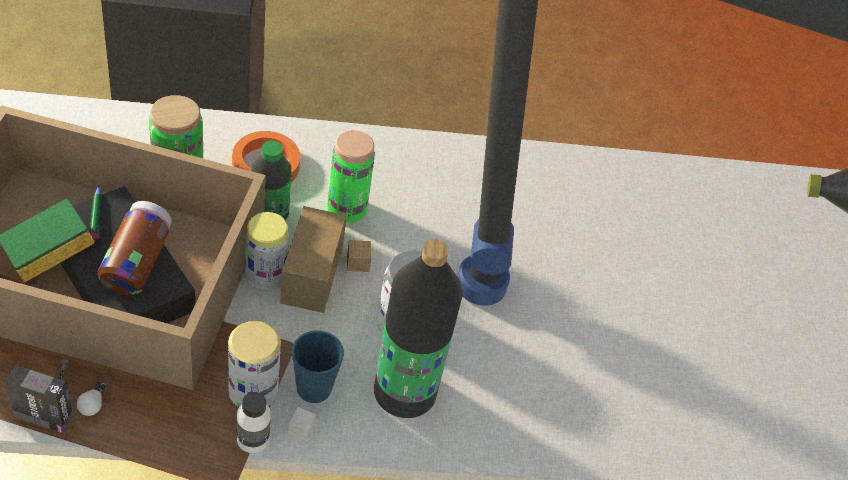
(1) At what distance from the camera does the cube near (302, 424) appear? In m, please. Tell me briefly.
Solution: Estimated at 1.51 m.
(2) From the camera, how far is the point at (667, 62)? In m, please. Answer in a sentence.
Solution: Its depth is about 3.58 m.
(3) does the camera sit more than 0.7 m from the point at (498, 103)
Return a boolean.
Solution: True
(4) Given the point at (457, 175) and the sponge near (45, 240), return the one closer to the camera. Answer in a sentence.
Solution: I'd say the sponge near (45, 240).
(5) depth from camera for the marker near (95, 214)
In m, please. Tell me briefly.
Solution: About 1.64 m from the camera.
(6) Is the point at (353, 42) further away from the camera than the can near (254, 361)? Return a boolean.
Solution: True
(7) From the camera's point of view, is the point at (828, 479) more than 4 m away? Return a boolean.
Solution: False
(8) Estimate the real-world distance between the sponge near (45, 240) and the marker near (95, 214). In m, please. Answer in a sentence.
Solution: The distance is about 0.09 m.
